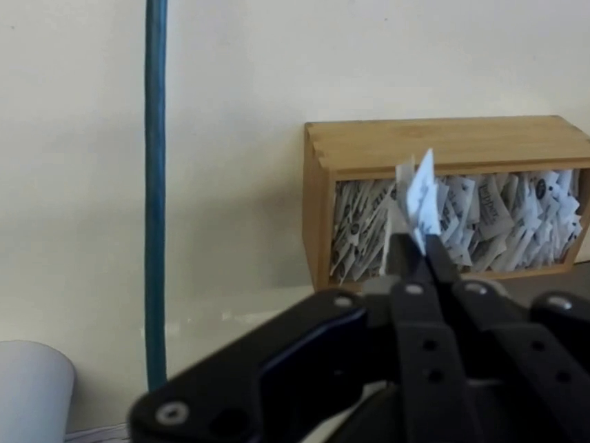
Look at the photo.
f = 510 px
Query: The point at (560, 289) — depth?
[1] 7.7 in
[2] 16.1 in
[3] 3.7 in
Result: 2
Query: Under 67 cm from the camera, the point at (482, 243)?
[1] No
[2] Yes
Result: 2
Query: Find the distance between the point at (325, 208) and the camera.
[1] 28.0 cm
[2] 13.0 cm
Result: 1
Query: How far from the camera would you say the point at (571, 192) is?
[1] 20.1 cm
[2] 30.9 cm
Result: 2
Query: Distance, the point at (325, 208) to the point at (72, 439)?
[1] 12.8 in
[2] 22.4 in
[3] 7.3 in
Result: 1
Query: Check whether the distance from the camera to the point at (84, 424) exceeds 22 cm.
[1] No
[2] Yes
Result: 2
